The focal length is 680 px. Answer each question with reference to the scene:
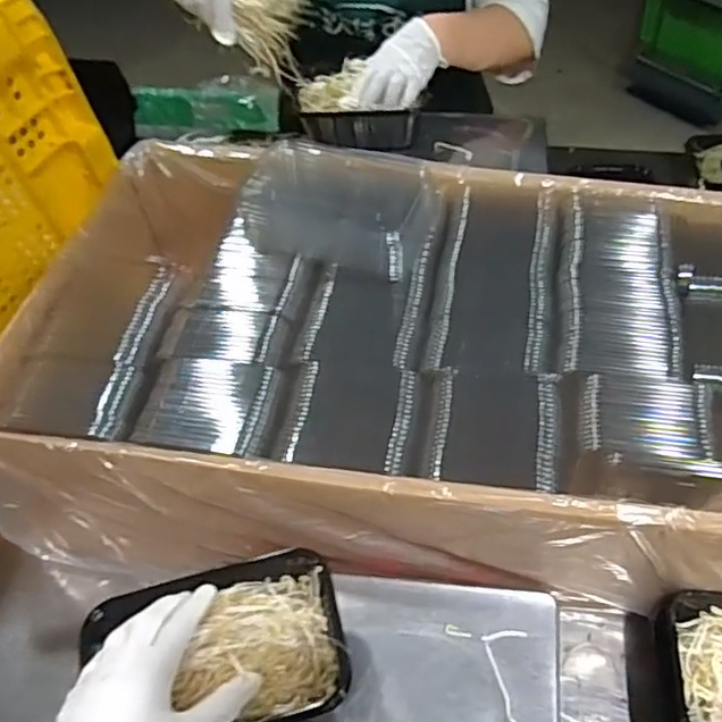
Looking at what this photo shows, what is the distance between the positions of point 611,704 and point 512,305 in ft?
1.352

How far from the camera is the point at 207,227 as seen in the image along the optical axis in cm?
86.5

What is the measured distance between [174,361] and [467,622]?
1.160 feet

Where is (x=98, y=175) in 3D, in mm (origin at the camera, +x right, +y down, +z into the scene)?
(-289, -204, 819)

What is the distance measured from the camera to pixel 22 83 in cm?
73.2

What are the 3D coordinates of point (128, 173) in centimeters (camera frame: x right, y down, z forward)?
(-26.0, -21.1, 83.3)

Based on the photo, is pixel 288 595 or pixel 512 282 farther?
pixel 512 282

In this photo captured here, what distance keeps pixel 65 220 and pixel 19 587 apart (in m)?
0.401

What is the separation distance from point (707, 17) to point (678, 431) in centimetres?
225.1

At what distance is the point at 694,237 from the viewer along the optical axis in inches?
27.45

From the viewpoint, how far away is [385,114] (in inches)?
36.80

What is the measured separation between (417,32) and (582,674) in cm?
79.8

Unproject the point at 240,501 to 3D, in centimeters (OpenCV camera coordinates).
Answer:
(-9.6, 11.7, 56.2)

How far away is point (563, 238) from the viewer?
28.34 inches

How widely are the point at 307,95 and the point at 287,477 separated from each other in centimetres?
62.7

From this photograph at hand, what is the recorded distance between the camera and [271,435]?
59.4cm

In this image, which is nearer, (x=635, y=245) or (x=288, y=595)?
(x=288, y=595)

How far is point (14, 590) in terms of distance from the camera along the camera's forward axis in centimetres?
70.6

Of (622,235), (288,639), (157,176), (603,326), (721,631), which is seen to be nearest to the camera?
(288,639)

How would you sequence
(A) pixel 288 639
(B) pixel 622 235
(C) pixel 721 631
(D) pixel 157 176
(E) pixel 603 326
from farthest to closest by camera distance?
(D) pixel 157 176 → (B) pixel 622 235 → (E) pixel 603 326 → (C) pixel 721 631 → (A) pixel 288 639

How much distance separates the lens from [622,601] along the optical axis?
22.27 inches

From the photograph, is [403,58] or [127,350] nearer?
[127,350]

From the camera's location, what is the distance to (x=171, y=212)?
2.852 ft
